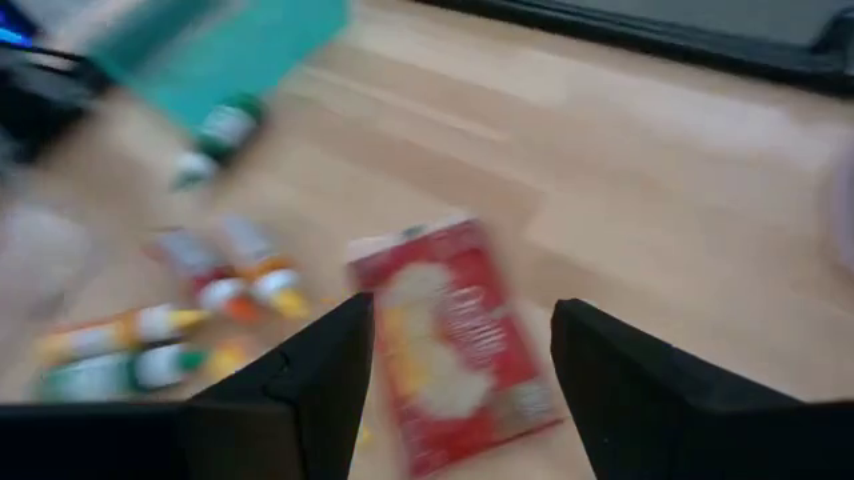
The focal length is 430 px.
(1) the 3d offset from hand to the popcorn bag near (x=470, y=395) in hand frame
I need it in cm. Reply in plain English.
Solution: For the jaws to reach the popcorn bag, they need to travel 1.8 cm to the right, 13.6 cm down and 12.8 cm forward.
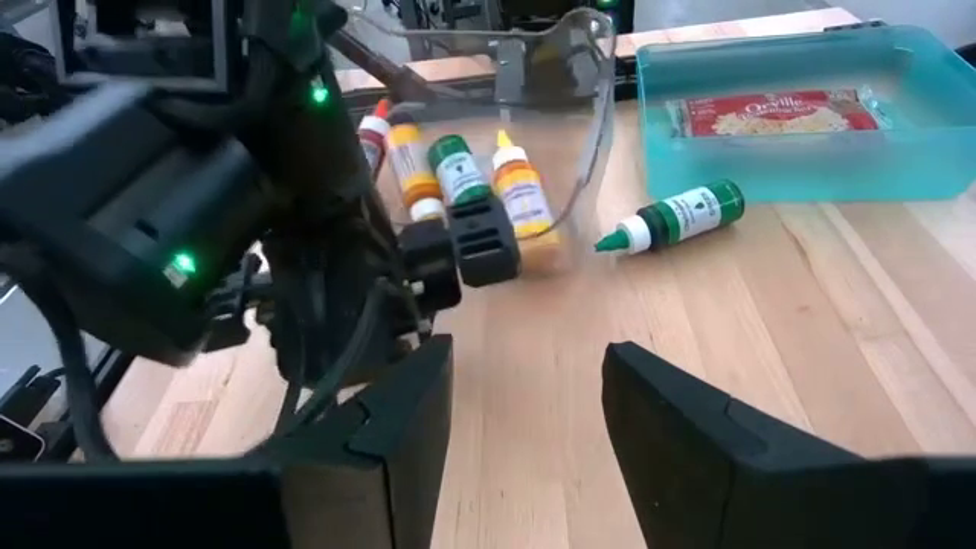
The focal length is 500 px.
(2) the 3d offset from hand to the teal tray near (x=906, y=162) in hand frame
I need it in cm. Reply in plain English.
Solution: For the jaws to reach the teal tray, they need to travel 30.1 cm to the right, 0.4 cm up and 27.5 cm forward.
